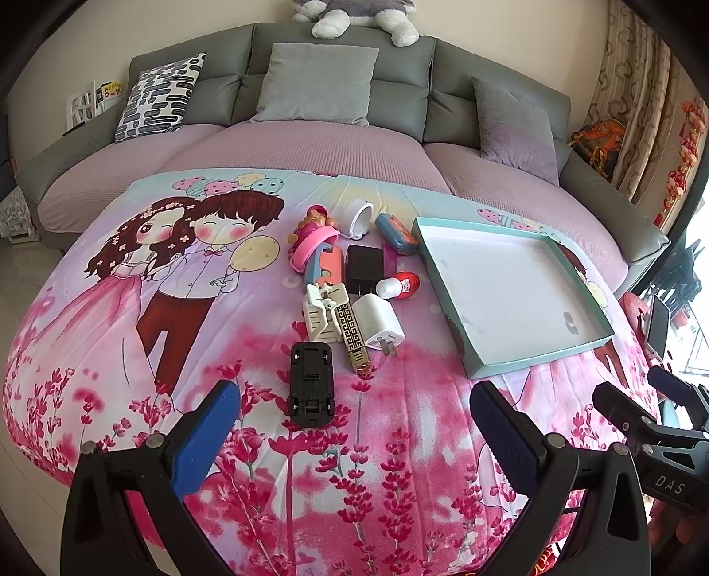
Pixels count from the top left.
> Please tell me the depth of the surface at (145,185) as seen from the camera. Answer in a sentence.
I'd estimate 0.405 metres.
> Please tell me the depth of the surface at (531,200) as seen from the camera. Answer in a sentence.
I'd estimate 0.610 metres.
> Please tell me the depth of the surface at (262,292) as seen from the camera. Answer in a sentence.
I'd estimate 0.281 metres.
